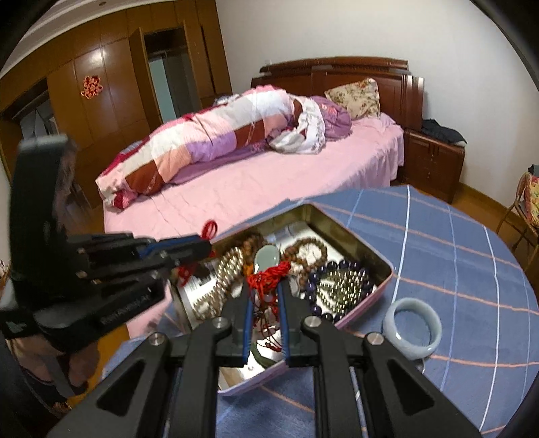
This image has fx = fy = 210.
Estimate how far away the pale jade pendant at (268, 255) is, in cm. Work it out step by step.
Real size: about 1.9 cm
Edges: (254, 263), (279, 250)
Size in pixels = sqrt((279 - 254)^2 + (263 - 250)^2) = 28 px
Distance from the camera = focal length * real size / size in pixels = 210 * 1.9 / 28 = 14.2 cm
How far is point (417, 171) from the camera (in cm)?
123.5
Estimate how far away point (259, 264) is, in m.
0.132
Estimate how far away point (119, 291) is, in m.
0.092
